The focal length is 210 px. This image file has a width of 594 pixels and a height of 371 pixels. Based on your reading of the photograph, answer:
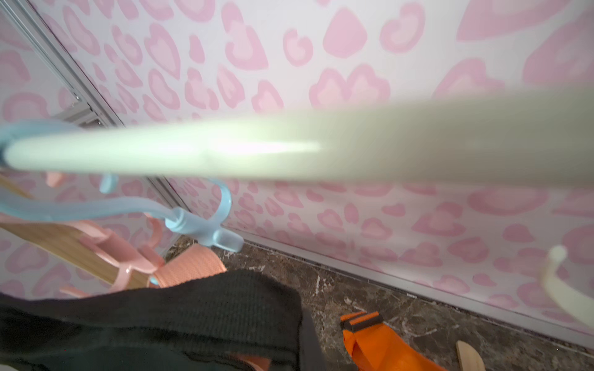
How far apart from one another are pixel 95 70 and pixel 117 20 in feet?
0.56

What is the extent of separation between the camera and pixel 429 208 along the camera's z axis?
32.0cm

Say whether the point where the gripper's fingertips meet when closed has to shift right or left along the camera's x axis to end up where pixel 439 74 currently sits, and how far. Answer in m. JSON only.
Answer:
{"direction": "right", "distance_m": 0.145}

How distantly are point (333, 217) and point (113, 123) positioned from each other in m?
0.58

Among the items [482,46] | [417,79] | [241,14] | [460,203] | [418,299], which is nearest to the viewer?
[482,46]

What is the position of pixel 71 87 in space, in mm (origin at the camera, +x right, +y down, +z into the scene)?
(-498, -206, 461)

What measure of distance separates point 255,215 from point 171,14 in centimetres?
40.9

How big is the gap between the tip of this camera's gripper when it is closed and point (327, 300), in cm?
40.2

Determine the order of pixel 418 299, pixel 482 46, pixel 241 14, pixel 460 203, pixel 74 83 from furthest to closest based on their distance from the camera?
pixel 74 83, pixel 418 299, pixel 460 203, pixel 241 14, pixel 482 46

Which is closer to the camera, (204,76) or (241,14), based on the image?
(241,14)

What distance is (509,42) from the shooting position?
0.18 metres

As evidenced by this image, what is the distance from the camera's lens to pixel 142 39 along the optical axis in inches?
13.67

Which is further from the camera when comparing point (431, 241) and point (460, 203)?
point (431, 241)

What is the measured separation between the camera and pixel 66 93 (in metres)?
0.47

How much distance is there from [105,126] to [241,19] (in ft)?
1.56

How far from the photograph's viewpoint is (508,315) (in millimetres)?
372

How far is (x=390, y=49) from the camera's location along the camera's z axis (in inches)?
8.63

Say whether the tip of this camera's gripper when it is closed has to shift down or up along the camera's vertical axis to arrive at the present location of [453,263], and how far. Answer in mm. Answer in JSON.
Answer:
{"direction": "down", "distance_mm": 78}

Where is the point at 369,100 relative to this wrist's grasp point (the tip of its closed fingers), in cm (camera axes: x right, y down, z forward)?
(8.8, -15.0, 16.6)

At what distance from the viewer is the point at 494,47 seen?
0.612ft

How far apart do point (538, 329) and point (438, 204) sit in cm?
28.4

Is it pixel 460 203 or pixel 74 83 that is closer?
pixel 460 203

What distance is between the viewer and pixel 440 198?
30.3 centimetres

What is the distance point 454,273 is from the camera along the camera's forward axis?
38.3 centimetres

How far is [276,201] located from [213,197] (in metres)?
0.23

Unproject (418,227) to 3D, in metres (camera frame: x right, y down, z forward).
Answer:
(0.210, 0.066, 0.352)

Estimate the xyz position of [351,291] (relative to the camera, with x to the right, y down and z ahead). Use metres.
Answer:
(0.123, 0.213, 0.451)
